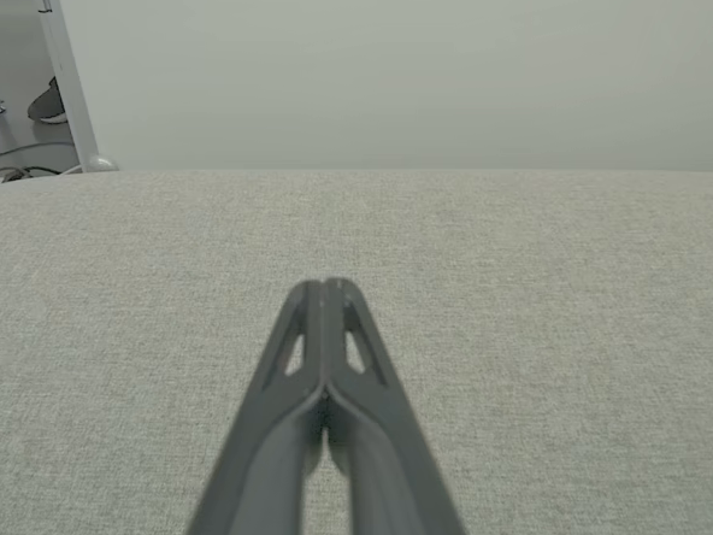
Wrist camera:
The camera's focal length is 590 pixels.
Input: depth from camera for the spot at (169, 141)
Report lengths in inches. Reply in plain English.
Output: The distance from the camera to the spot at (169, 141) is 26.1 inches.
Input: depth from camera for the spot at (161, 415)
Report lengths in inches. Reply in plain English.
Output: The distance from the camera to the spot at (161, 415) is 9.7 inches.
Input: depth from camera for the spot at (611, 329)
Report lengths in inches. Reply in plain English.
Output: The distance from the camera to the spot at (611, 329) is 11.6 inches.
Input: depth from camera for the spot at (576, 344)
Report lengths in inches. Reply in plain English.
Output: The distance from the camera to the spot at (576, 344) is 11.2 inches.
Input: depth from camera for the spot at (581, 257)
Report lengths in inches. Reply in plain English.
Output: The distance from the camera to the spot at (581, 257) is 13.4 inches.
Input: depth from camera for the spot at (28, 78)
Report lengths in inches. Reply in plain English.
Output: The distance from the camera to the spot at (28, 78) is 59.8 inches.
